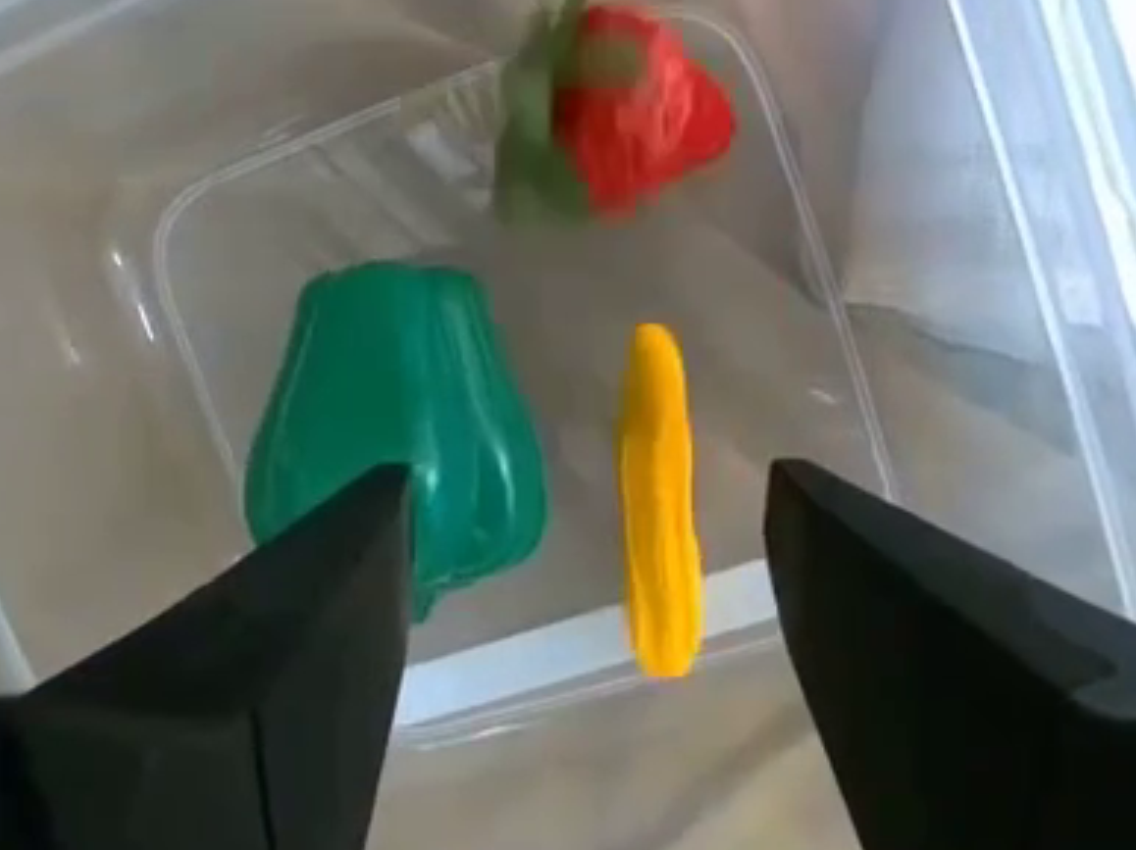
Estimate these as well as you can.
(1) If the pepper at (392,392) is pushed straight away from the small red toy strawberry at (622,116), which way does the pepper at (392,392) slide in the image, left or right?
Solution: left
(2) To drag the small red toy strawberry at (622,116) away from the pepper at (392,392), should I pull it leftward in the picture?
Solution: no
